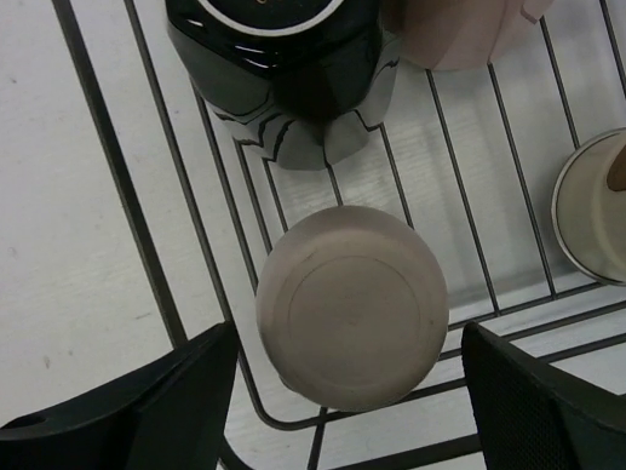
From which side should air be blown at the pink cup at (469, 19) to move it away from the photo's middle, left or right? left
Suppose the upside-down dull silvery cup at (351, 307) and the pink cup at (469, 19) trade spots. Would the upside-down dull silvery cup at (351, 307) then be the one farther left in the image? no
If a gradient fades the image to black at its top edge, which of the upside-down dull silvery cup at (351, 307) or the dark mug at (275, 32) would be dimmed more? the dark mug
